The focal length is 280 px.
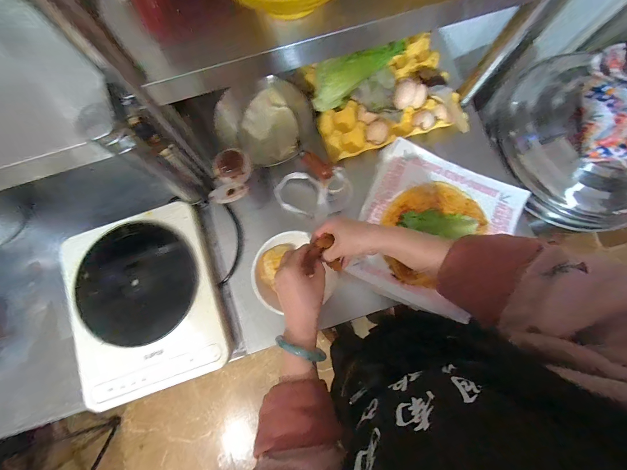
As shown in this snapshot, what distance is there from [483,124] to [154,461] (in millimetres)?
1559

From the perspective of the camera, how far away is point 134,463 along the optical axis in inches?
41.96

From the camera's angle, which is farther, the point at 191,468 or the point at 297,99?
the point at 191,468

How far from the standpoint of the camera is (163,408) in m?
1.11

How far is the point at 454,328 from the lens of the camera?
19.47 inches

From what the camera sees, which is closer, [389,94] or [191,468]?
[389,94]

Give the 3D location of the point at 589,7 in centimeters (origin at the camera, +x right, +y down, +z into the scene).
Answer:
(80.5, -66.3, 81.8)

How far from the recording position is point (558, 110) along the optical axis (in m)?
0.59

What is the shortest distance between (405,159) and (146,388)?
0.63 m

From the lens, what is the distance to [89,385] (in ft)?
1.52

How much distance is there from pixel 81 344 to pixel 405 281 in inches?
22.54

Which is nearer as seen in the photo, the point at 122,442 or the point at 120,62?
the point at 120,62

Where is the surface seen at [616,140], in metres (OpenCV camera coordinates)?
(0.579, -0.179, 0.536)

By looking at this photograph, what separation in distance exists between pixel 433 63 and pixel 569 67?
308mm

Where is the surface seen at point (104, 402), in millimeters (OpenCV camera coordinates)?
(-342, 274, 460)

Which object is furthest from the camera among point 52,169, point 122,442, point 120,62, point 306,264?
point 122,442

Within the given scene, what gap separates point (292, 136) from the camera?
573mm

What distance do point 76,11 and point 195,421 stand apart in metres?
1.33

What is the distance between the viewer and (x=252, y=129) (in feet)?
1.90

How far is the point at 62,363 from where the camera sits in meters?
0.53

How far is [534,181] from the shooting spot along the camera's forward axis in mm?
601

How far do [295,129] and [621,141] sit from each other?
62.5 cm

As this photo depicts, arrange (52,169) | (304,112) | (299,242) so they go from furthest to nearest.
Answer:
(52,169) > (304,112) > (299,242)
